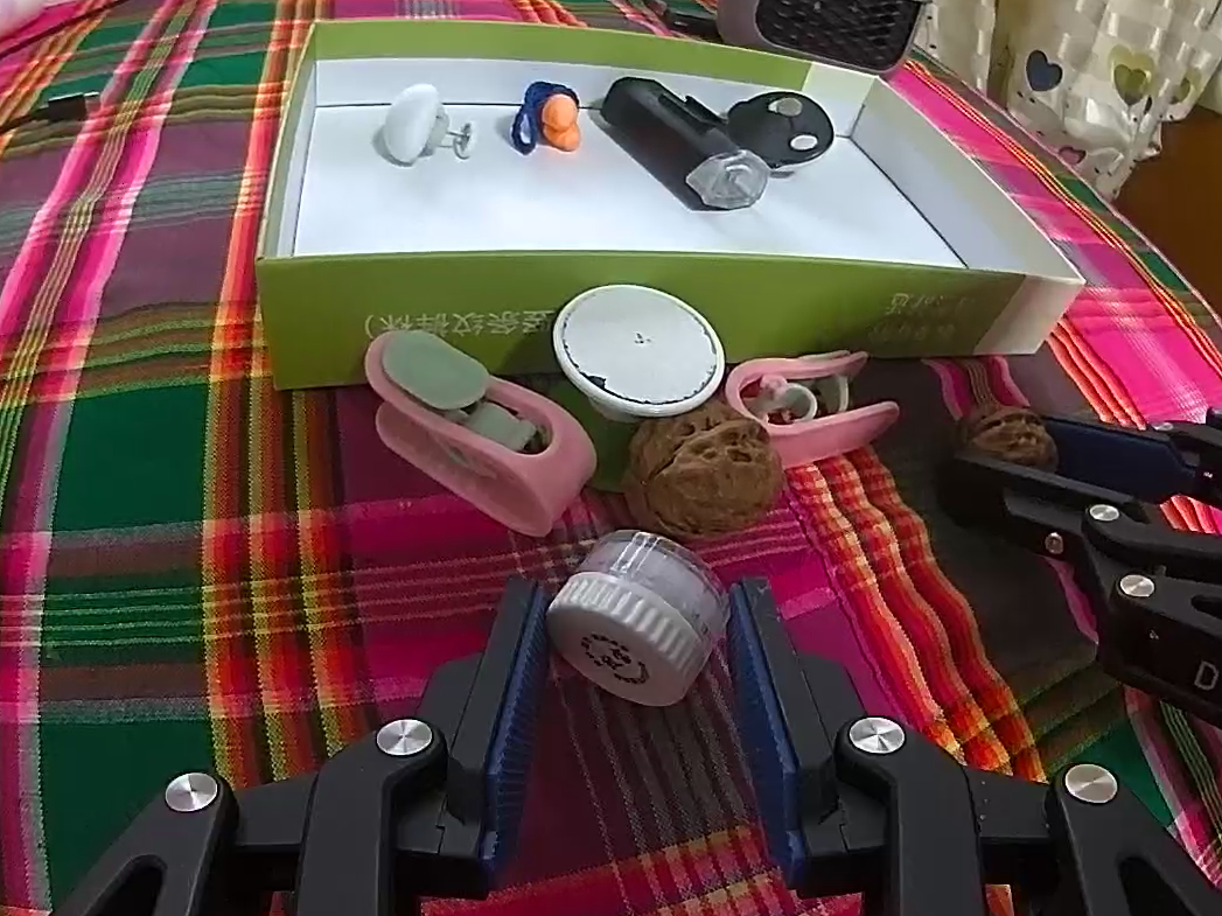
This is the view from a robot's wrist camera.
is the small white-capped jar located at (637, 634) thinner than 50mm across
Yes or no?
yes
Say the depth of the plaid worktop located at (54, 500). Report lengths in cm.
Depth: 11.6cm.
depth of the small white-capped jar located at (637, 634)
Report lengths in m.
Looks like 0.107m.
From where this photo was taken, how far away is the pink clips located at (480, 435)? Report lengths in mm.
That's 131mm.
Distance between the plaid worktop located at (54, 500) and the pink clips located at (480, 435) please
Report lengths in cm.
Around 9.8cm, point to point.
